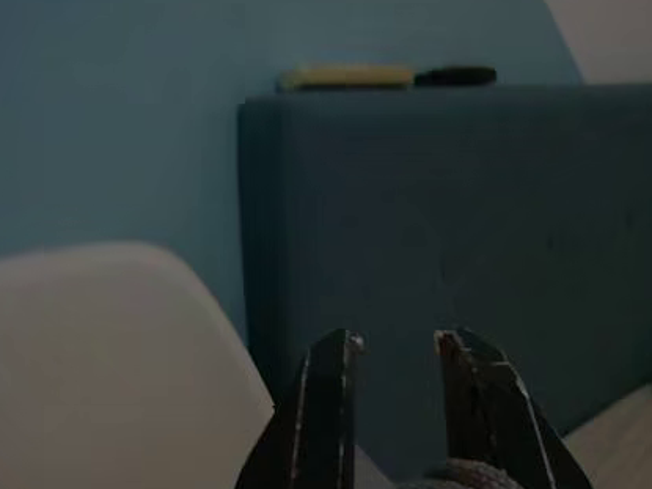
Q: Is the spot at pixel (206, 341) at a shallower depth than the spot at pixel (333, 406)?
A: no
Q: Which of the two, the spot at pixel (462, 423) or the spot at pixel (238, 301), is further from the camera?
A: the spot at pixel (238, 301)
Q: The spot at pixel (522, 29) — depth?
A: 86.9 cm
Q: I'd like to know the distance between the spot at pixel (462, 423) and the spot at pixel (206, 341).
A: 53.0 cm
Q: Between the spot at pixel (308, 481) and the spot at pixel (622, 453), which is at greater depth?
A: the spot at pixel (622, 453)
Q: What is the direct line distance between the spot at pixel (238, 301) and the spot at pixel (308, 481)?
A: 58.4 cm
